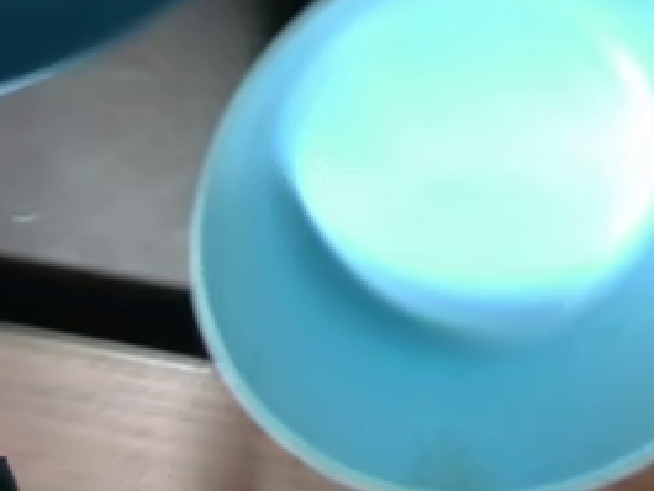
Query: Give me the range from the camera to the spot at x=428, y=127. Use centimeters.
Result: About 17.9cm
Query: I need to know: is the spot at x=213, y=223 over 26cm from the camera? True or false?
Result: False
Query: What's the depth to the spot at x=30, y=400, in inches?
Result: About 8.3in
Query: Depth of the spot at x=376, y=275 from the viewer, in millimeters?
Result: About 194mm
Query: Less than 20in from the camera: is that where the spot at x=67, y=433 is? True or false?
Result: True
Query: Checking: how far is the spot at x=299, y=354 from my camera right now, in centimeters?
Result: About 17.6cm
